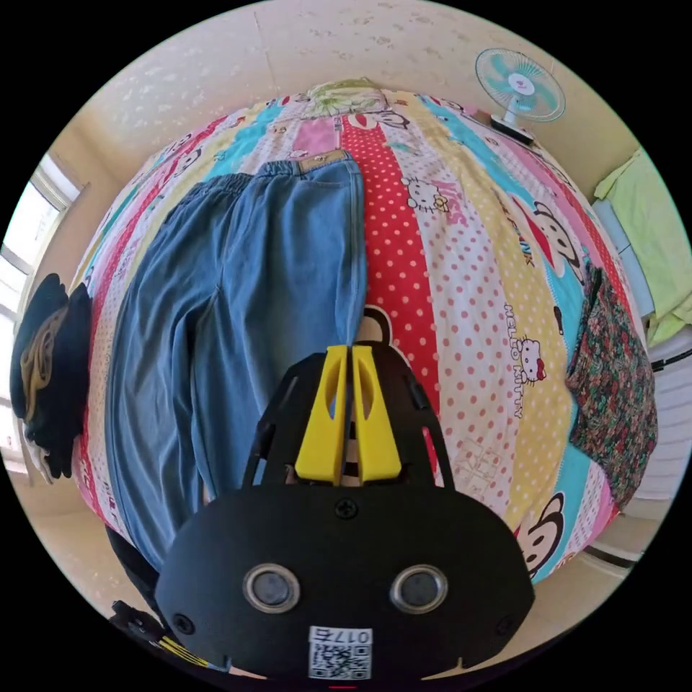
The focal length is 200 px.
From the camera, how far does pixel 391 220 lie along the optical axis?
217 millimetres

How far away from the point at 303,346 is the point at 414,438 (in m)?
0.14

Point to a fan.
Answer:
(520,83)

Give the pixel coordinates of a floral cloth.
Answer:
(613, 389)

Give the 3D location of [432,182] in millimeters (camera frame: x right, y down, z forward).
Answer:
(136, -265, 229)

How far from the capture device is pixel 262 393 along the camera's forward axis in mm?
174

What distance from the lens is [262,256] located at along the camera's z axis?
0.648 ft

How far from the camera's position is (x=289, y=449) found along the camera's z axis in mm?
64

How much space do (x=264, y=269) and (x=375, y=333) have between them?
0.446 ft

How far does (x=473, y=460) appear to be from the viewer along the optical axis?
0.543ft

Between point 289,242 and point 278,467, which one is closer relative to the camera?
point 278,467

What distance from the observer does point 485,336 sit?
0.18m

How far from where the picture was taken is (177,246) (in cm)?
21.4

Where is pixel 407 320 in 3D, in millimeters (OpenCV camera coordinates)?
(63, -33, 192)

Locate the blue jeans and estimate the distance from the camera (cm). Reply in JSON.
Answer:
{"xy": [238, 288], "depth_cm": 19.6}

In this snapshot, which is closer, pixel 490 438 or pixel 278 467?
pixel 278 467

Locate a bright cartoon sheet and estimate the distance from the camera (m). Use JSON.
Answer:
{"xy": [468, 288], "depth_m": 0.194}

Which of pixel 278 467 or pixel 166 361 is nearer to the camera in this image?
pixel 278 467

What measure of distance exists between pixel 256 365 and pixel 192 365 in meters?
0.09

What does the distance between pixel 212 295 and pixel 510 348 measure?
13.73 inches

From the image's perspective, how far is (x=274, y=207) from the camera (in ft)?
0.70
